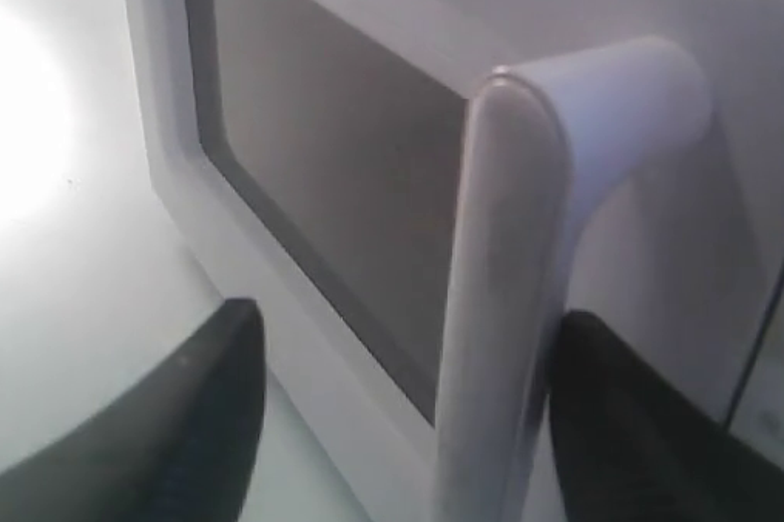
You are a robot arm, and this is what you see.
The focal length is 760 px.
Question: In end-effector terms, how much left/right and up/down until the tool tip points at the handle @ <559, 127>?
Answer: 1.9 cm right; 4.2 cm up

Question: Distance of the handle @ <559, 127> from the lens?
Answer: 9.6 cm

